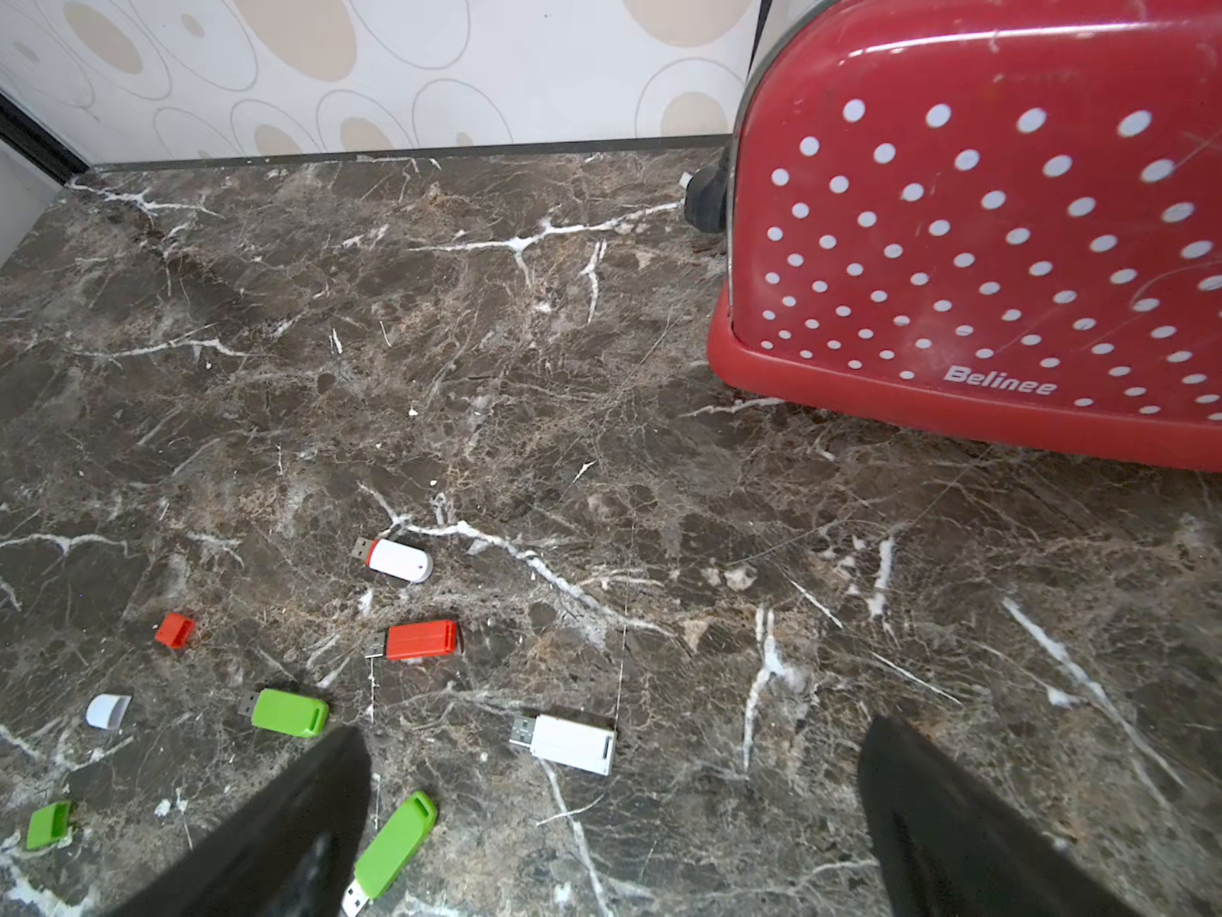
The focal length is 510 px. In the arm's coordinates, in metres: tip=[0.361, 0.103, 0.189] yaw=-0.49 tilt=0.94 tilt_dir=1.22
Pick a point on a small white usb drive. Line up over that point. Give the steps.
Small white usb drive: pixel (567, 743)
Going straight down, the gripper lands at: (688, 737)
Error right in the picture ≈ -0.059 m
Error up in the picture ≈ -0.003 m
Picture right, in the arm's axes = (cos(yaw), sin(yaw)) = (cos(-0.49), sin(-0.49)) = (0.882, -0.471)
Picture up, in the arm's axes = (-sin(yaw), cos(yaw)) = (0.471, 0.882)
Move = error right · picture right + error up · picture up = -0.059 · (0.882, -0.471) + (-0.003) · (0.471, 0.882) = (-0.053, 0.025) m
New position = tip + move = (0.361, 0.103) + (-0.053, 0.025) = (0.308, 0.128) m
Length of the move = √((-0.053)² + 0.025²) = 0.059 m
Already lined up (within 0.02 m)? 0.059 ≥ 0.02, so no
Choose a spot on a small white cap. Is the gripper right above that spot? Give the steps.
Small white cap: pixel (104, 714)
Going straight down, the gripper lands at: (688, 737)
Error right in the picture ≈ -0.354 m
Error up in the picture ≈ 0.006 m
Picture right, in the arm's axes = (cos(yaw), sin(yaw)) = (cos(-0.49), sin(-0.49)) = (0.882, -0.471)
Picture up, in the arm's axes = (-sin(yaw), cos(yaw)) = (0.471, 0.882)
Move = error right · picture right + error up · picture up = -0.354 · (0.882, -0.471) + 0.006 · (0.471, 0.882) = (-0.309, 0.172) m
New position = tip + move = (0.361, 0.103) + (-0.309, 0.172) = (0.052, 0.275) m
Length of the move = √((-0.309)² + 0.172²) = 0.354 m
Lined up (within 0.02 m)? 0.354 ≥ 0.02, so no
